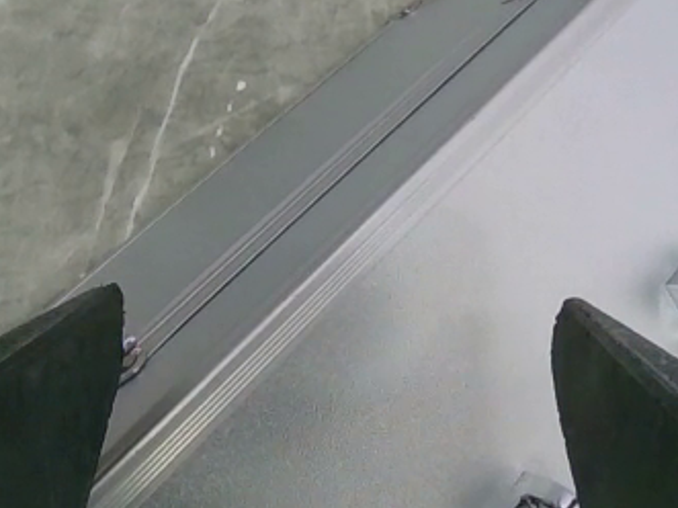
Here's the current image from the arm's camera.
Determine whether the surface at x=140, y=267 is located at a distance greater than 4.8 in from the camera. Yes.
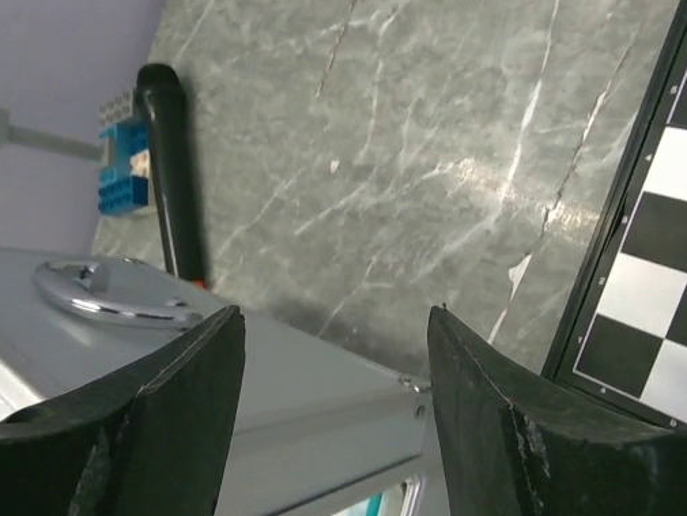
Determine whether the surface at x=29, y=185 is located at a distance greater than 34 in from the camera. No.
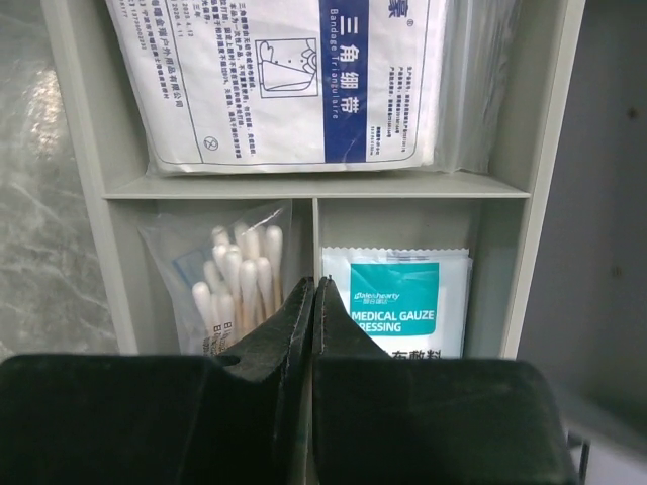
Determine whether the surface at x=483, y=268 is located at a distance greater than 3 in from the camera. Yes.
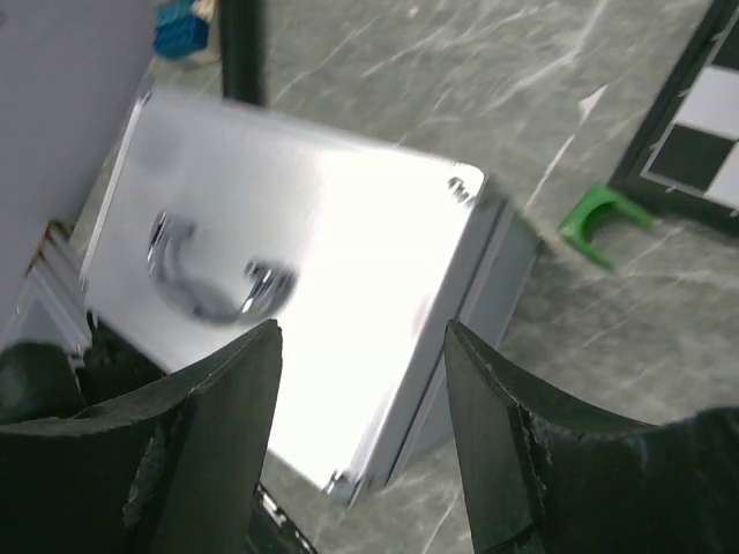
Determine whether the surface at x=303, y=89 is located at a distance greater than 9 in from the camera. Yes.
